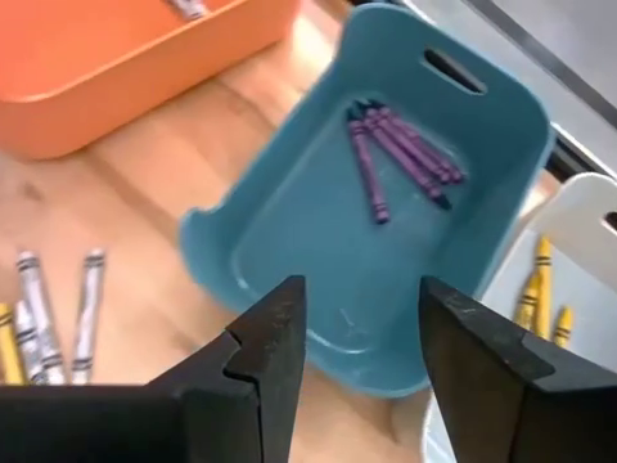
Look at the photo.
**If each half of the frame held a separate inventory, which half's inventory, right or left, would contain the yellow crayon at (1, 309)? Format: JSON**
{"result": "left"}

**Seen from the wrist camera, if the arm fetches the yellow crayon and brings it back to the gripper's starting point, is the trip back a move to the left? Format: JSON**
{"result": "no"}

